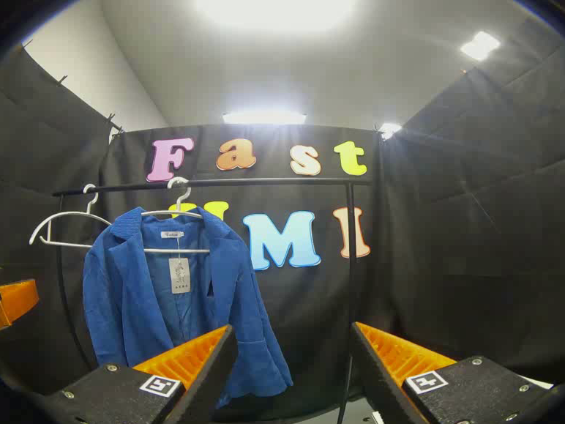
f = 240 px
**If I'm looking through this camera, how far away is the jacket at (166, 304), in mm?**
I'd say 432 millimetres.

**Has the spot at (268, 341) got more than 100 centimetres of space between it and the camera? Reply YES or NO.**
NO

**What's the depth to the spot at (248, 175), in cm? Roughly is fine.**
Estimated at 121 centimetres.

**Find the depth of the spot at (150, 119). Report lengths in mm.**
Somewhere near 2474 millimetres.

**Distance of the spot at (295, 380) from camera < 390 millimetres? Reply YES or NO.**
NO

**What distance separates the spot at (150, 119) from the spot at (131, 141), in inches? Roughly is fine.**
Best guess: 68 inches.

